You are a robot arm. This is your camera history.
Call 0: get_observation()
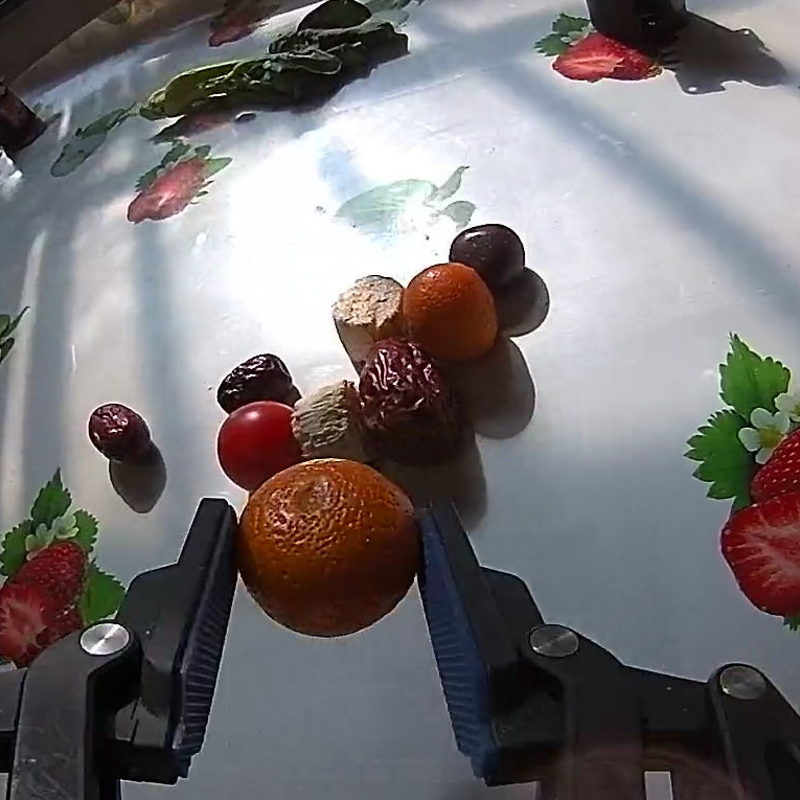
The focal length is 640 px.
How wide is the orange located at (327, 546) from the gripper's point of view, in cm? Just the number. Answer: 3.3
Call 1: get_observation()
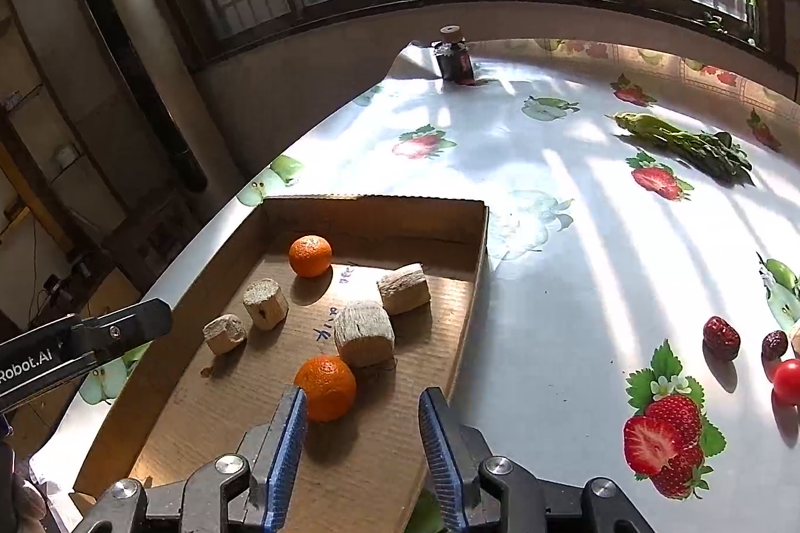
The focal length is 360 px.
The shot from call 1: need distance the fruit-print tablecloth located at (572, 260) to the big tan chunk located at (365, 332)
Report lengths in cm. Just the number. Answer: 15.8
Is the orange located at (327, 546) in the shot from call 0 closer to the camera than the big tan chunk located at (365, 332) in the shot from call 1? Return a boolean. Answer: true
